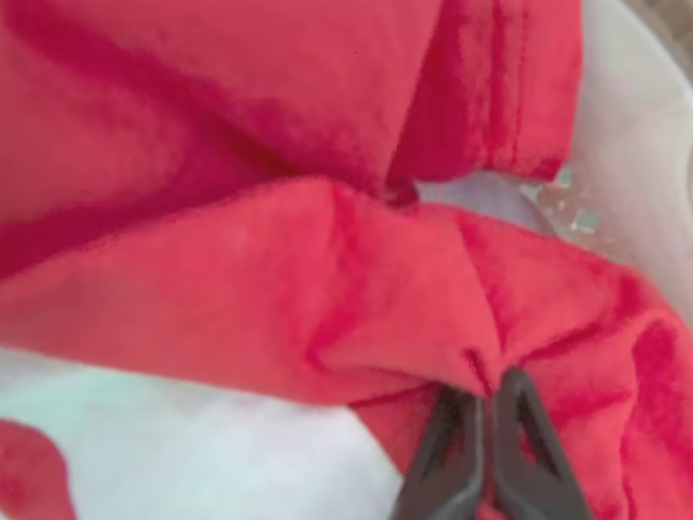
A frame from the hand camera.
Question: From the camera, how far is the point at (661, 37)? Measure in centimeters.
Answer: 10.0

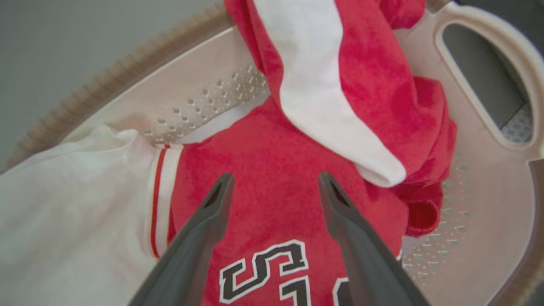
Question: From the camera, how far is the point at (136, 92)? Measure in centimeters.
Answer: 13.1

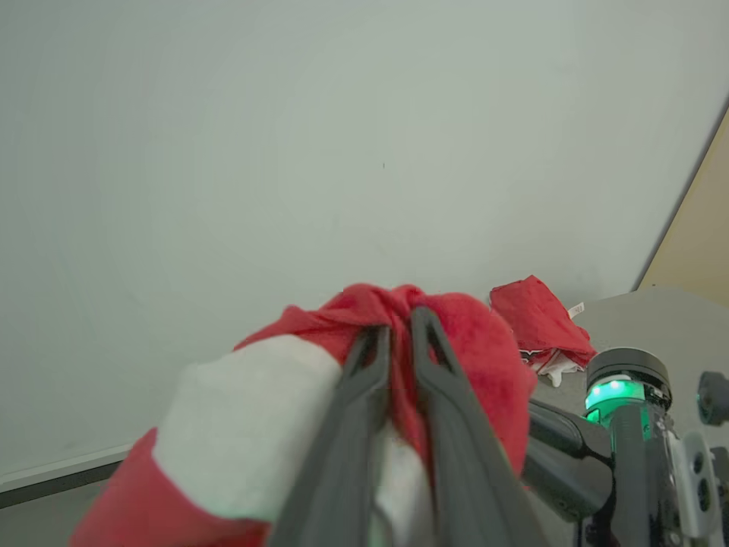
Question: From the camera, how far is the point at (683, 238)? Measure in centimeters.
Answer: 130.1

